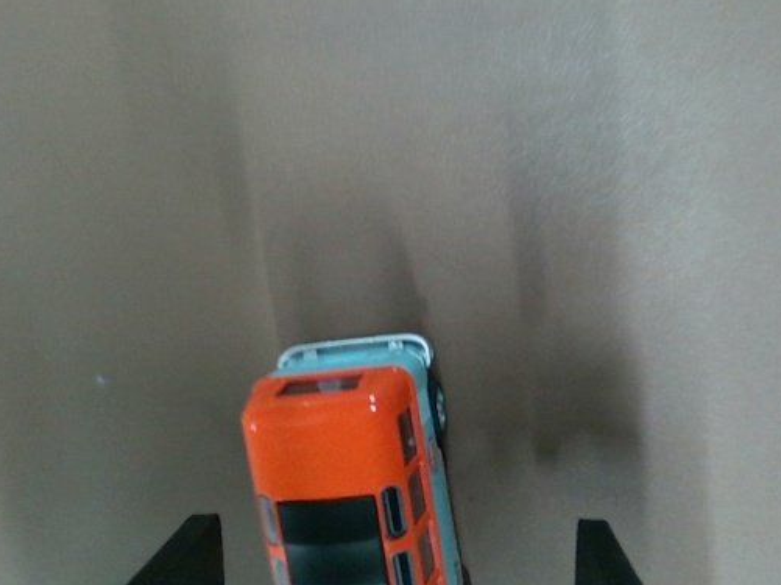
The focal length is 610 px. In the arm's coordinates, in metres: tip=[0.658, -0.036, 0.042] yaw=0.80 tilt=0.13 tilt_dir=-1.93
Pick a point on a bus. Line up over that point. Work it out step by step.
Bus: pixel (345, 425)
Where the gripper would land: (405, 534)
Error right in the picture ≈ -0.012 m
Error up in the picture ≈ 0.036 m
Picture right, in the arm's axes = (cos(yaw), sin(yaw)) = (cos(0.80), sin(0.80)) = (0.697, 0.717)
Picture up, in the arm's axes = (-sin(yaw), cos(yaw)) = (-0.717, 0.697)
Move = error right · picture right + error up · picture up = -0.012 · (0.697, 0.717) + 0.036 · (-0.717, 0.697) = (-0.034, 0.016) m
Goal = tip + move = (0.658, -0.036) + (-0.034, 0.016) = (0.624, -0.020) m
Length of the move = √((-0.034)² + 0.016²) = 0.038 m
Lined up before the move (within 0.02 m)? 0.038 ≥ 0.02, so no
